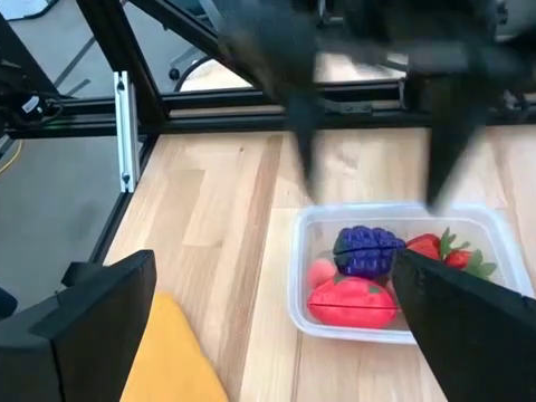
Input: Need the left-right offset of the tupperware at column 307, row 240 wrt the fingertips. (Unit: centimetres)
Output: right 5.5
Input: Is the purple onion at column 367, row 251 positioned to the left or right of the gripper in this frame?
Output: right
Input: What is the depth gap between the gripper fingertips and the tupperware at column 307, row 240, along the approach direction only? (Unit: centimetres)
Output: 20.6
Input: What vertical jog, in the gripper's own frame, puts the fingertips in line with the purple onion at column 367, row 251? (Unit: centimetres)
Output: down 9.0
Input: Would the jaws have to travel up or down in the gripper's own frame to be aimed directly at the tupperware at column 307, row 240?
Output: down
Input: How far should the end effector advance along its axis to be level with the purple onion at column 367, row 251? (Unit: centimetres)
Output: 17.6
